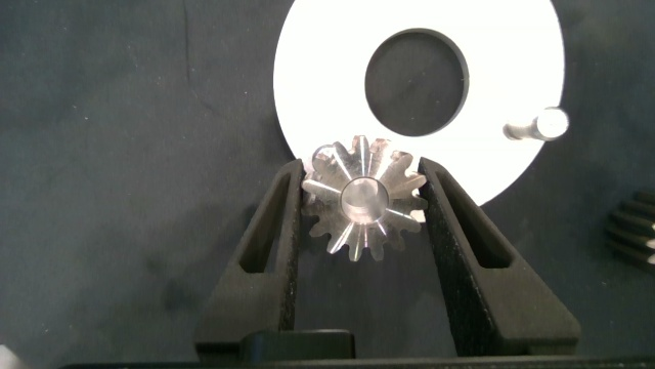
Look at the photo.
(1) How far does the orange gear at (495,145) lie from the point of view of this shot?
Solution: I can't find the orange gear in this picture.
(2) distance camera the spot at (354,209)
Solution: From the viewpoint of this photo, the spot at (354,209) is 10.8 cm away.
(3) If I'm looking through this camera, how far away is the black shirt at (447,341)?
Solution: No black shirt in view, so I can't say.
